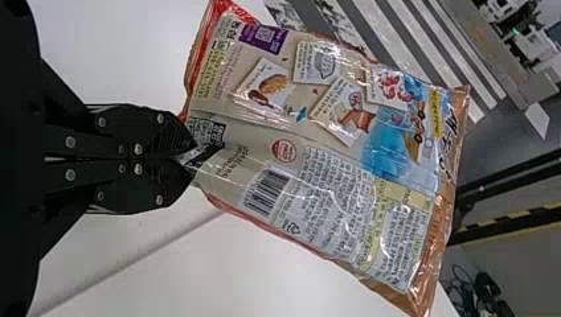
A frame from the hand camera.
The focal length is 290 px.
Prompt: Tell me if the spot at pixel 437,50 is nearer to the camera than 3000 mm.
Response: No.

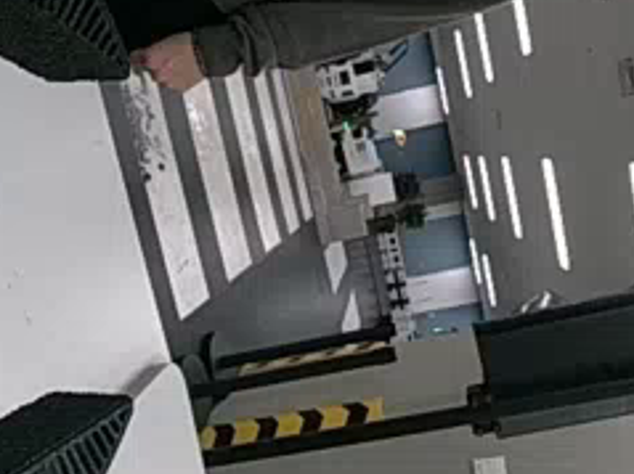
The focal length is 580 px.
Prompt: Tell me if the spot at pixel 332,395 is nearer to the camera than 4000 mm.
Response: Yes.

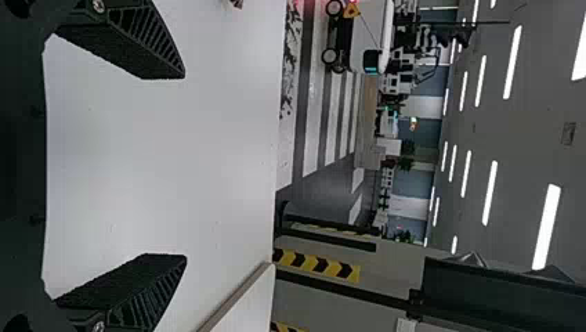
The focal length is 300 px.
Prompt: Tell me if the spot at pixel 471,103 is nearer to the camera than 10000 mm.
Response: Yes.

